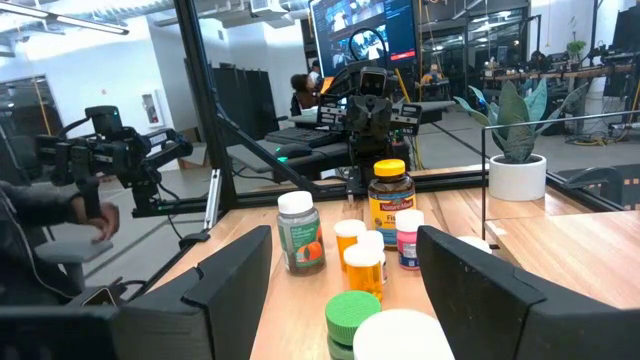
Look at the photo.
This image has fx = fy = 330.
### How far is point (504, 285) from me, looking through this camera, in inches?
approximately 2.6 in

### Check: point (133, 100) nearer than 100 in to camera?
no

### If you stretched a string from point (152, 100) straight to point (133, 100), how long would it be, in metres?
approximately 0.235 m

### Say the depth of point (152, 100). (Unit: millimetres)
approximately 4336 mm

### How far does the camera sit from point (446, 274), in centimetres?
approximately 8.7 cm

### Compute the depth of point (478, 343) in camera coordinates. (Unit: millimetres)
approximately 74 mm

